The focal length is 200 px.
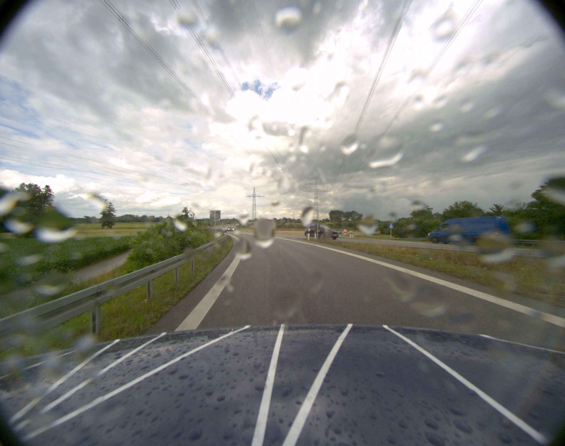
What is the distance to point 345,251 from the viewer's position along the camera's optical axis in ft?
33.9

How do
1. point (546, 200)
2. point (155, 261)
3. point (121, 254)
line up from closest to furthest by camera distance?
1. point (155, 261)
2. point (546, 200)
3. point (121, 254)

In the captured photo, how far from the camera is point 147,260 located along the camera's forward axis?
8523 millimetres

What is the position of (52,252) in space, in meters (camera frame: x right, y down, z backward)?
(-30.91, 3.72, -26.54)

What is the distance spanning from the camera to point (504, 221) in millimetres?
16136

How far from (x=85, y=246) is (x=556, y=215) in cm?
6502

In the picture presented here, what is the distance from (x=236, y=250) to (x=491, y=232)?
2097cm

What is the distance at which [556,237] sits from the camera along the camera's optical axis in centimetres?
2179

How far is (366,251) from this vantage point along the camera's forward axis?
10487 mm

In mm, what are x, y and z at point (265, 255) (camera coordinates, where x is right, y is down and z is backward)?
(-966, 1568, -10393)

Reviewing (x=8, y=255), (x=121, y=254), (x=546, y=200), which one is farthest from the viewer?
(x=121, y=254)

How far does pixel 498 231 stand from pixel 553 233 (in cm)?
1550

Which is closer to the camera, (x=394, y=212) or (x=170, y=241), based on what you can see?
(x=170, y=241)

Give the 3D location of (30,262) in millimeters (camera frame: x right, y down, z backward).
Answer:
(-27343, 3977, -21402)

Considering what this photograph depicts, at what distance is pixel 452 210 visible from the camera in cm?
7459

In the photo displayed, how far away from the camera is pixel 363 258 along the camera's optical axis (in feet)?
27.4

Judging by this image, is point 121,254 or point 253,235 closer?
point 253,235

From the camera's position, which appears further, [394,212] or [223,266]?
[394,212]

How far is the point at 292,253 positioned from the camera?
1066cm

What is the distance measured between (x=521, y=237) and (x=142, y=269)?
2567cm

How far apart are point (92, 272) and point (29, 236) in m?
60.2

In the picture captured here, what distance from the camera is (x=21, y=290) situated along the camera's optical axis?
16587mm

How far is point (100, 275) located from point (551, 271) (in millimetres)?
29798
